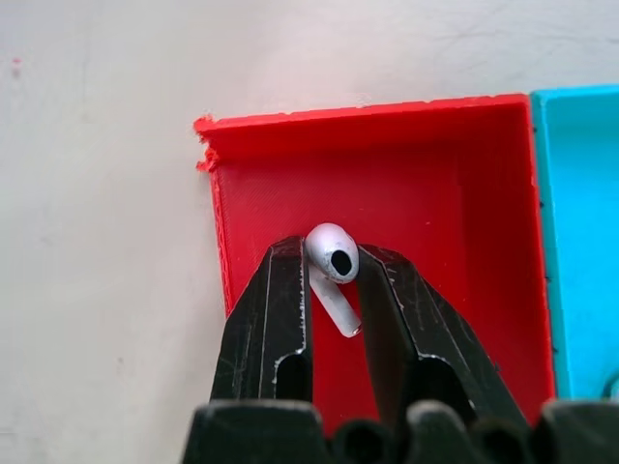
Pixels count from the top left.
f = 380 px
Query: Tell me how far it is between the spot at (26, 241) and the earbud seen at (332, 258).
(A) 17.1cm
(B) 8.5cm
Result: B
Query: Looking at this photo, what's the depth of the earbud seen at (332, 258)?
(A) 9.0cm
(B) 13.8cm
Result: A
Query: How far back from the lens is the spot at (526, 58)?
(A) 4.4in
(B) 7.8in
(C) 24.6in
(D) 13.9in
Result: A
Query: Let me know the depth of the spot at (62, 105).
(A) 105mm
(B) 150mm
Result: A
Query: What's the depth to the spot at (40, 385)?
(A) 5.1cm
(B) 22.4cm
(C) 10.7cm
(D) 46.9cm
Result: C
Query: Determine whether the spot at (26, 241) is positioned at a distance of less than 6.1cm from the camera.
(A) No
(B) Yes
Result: A
